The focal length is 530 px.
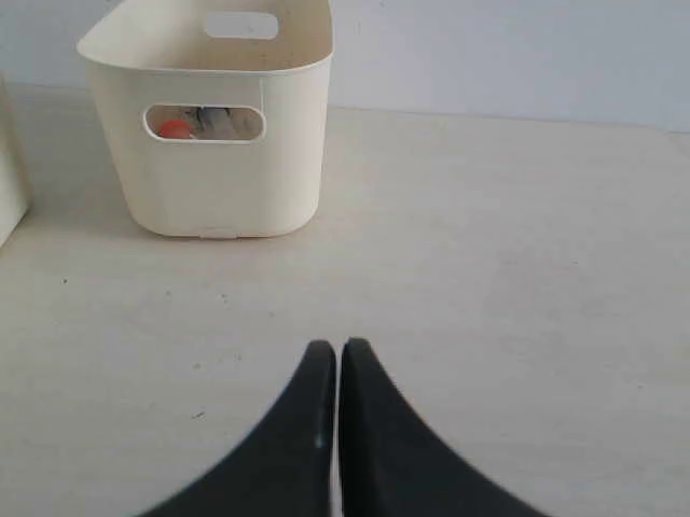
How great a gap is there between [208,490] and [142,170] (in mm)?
358

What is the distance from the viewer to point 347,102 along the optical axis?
65.4 cm

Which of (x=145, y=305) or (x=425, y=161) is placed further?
(x=425, y=161)

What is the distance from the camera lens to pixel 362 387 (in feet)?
0.306

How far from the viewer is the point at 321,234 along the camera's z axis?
0.443 meters

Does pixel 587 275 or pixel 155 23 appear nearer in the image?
pixel 587 275

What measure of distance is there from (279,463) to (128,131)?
13.49 inches

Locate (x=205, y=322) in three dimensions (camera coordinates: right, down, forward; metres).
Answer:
(-0.093, 0.058, 0.358)

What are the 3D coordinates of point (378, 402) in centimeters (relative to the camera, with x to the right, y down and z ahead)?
(0.6, 2.7, 8.8)

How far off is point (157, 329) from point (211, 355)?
0.046 metres

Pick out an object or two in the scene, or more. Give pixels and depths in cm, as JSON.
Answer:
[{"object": "orange cap", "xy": [174, 129], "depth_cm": 54.7}]

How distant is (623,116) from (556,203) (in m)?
0.214

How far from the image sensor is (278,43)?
0.565m

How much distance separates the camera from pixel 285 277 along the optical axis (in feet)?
1.302

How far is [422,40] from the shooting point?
1.955 feet

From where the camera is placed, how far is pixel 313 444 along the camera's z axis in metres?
0.075

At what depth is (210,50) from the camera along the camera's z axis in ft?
1.866

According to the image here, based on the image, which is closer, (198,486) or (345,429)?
(198,486)
